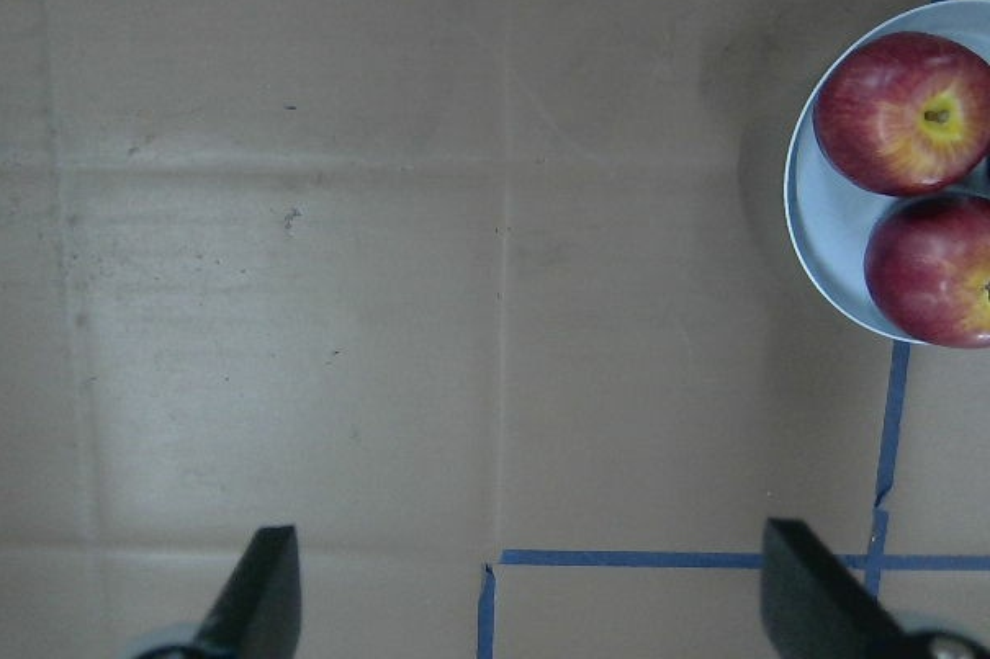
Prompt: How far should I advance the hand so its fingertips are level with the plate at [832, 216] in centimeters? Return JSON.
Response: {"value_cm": 25.7}

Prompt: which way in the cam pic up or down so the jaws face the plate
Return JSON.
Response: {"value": "up"}

